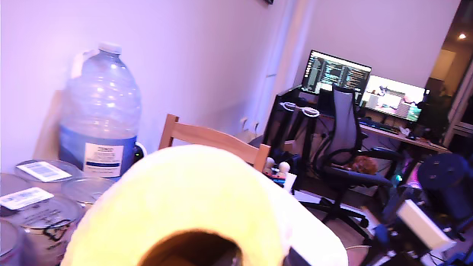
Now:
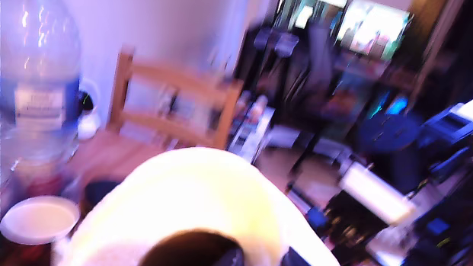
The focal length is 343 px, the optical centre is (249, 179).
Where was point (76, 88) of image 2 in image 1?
[133, 143]
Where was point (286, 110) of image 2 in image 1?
[313, 168]
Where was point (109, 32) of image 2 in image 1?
[159, 97]
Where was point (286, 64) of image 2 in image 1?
[312, 126]
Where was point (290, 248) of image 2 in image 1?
moved
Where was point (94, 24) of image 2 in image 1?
[148, 90]
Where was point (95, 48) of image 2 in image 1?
[147, 110]
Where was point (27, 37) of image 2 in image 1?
[100, 101]
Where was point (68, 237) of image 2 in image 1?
hidden
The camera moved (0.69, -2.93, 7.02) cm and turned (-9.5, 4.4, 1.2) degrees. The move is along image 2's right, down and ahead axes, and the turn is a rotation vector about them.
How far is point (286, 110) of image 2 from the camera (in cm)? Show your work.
Same point in image 1: (313, 168)
Lens distortion: small
Without the rotation = (313, 168) rotated by (9.5, -4.4, -1.2) degrees = (286, 110)
Parallax in x = 286 - 286 = 0 px, too small to triangulate
Estimated depth ≈ 242.4 cm
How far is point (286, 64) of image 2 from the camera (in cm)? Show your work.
Same point in image 1: (312, 126)
Lens distortion: small
Without the rotation = (312, 126) rotated by (9.5, -4.4, -1.2) degrees = (285, 66)
Parallax in y = 66 - 64 = 2 px, too small to triangulate
Estimated depth ≈ 228.0 cm
